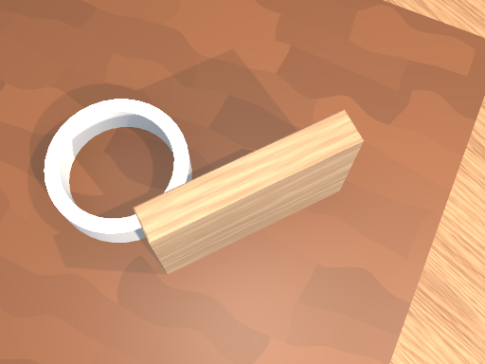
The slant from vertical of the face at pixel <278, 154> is 90°.
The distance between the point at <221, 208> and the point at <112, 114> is 135 mm.
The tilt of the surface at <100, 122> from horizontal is 90°.
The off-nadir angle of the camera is 20°.
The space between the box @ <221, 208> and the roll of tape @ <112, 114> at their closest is 8 mm.
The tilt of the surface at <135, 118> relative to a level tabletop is 89°.
